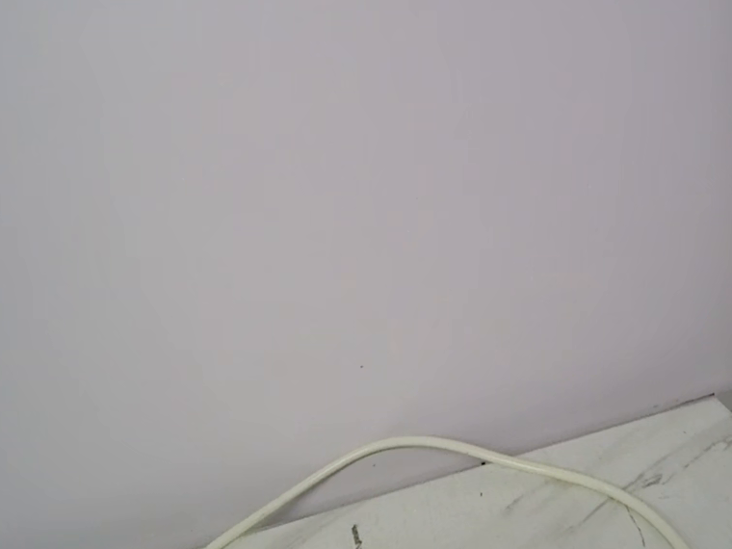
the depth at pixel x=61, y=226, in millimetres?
425
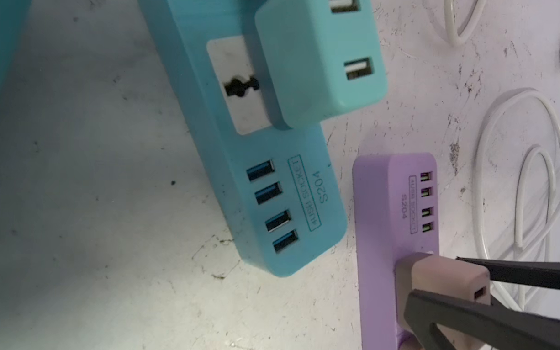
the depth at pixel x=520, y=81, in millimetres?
321
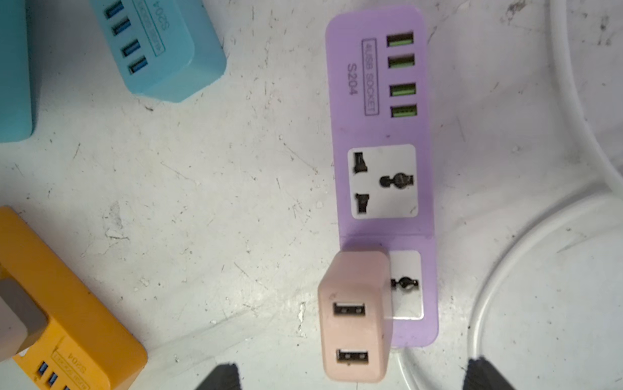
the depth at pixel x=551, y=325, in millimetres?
178
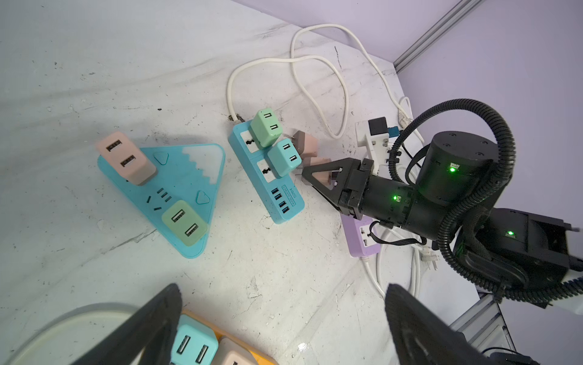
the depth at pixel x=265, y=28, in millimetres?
460
